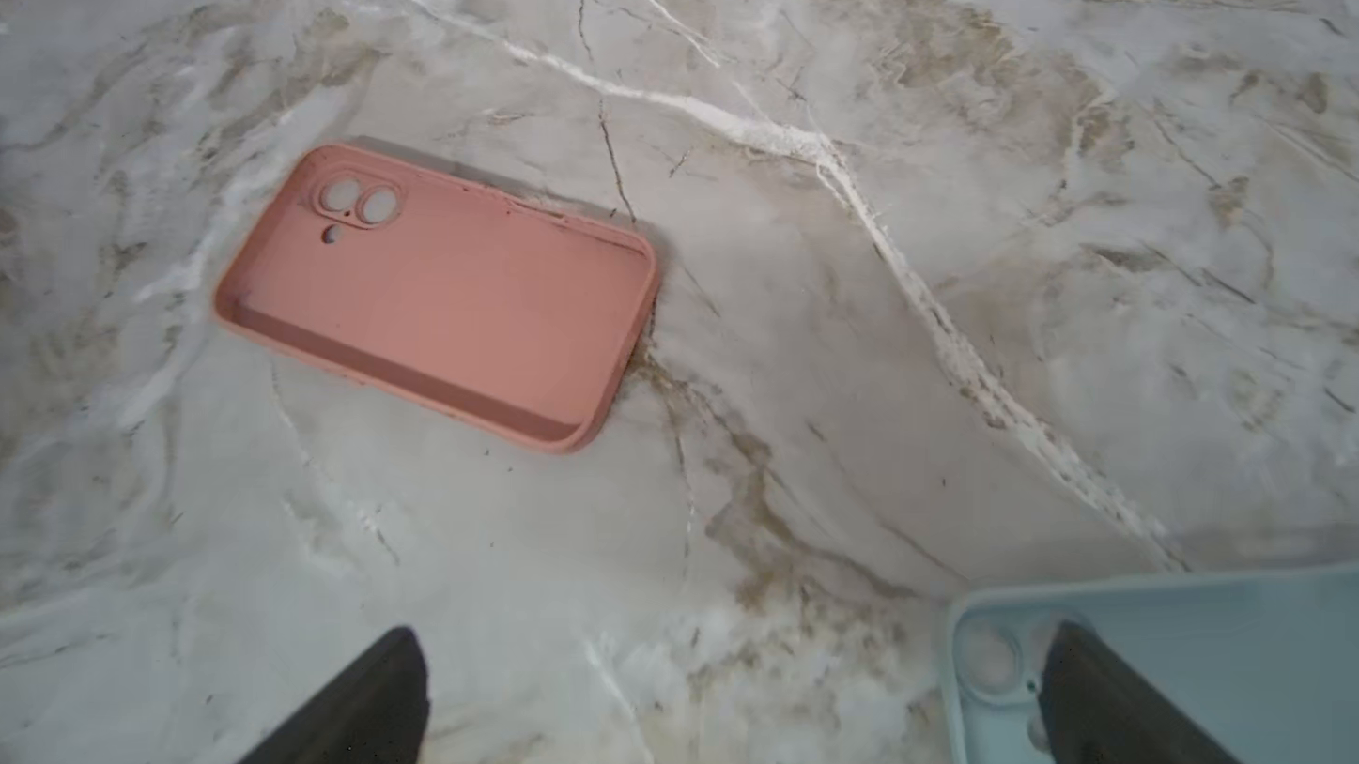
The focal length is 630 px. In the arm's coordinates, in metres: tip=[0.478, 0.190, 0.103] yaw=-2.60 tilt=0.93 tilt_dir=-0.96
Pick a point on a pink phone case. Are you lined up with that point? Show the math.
Pink phone case: pixel (477, 300)
Where the gripper would land, going straight down: (760, 647)
Gap right in the picture ~ -0.097 m
Gap up in the picture ~ 0.101 m
Picture right, in the arm's axes = (cos(yaw), sin(yaw)) = (cos(-2.60), sin(-2.60)) = (-0.857, -0.516)
Picture up, in the arm's axes = (-sin(yaw), cos(yaw)) = (0.516, -0.857)
Move = gap right * picture right + gap up * picture up = -0.097 * (-0.857, -0.516) + 0.101 * (0.516, -0.857) = (0.135, -0.037) m
New position = tip + move = (0.478, 0.190) + (0.135, -0.037) = (0.613, 0.153) m
Length of the move = sqrt(0.135**2 + (-0.037)**2) = 0.140 m
Lined up (within 0.02 m)? 0.140 >= 0.02, so no
